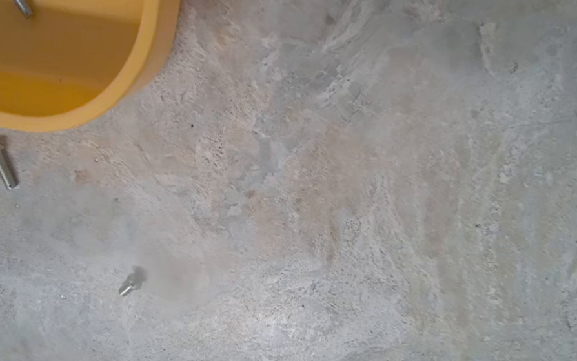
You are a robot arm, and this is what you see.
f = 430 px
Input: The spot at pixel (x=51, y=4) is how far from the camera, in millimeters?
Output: I'd say 223 mm.
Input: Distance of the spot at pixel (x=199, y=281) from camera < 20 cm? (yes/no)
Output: no
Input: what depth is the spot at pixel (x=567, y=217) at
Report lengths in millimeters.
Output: I'd say 235 mm.
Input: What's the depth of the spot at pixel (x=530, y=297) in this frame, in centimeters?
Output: I'd say 24.4 cm.
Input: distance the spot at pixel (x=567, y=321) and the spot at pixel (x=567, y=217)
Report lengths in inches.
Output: Straight line: 2.2 in.
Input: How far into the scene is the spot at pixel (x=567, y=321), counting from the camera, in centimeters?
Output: Around 24.6 cm.
